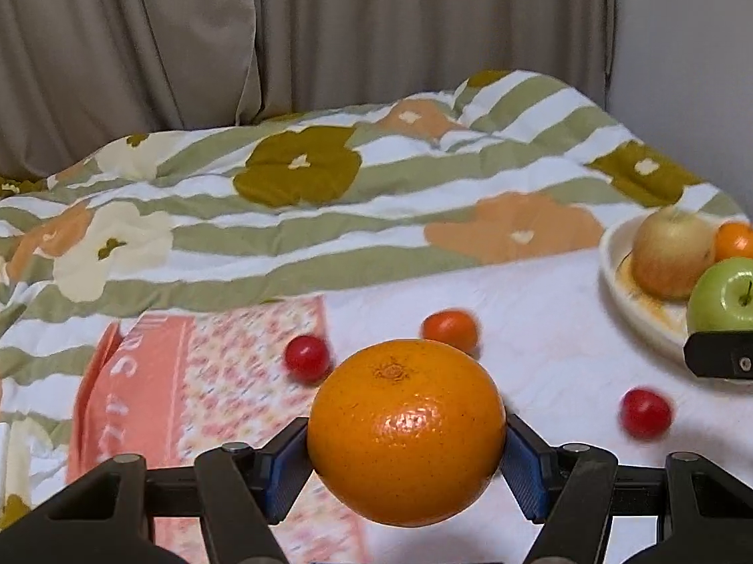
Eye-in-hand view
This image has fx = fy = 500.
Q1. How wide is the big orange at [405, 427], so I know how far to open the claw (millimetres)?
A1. 53mm.

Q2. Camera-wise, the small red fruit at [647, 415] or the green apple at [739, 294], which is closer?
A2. The green apple.

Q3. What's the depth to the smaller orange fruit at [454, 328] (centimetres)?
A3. 31.4cm.

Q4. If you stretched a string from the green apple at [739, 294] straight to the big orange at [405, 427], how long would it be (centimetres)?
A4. 14.9cm.

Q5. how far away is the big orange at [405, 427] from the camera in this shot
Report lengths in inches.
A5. 4.7in.

